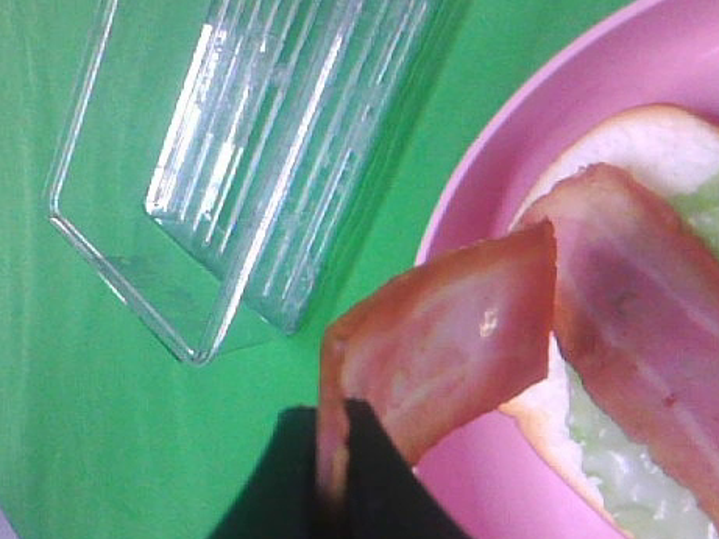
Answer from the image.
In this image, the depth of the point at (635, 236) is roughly 190 millimetres.
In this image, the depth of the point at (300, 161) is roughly 303 millimetres.
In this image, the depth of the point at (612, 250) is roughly 194 millimetres.
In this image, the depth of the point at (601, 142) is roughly 203 millimetres.
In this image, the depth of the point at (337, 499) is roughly 95 millimetres.
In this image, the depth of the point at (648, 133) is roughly 196 millimetres.
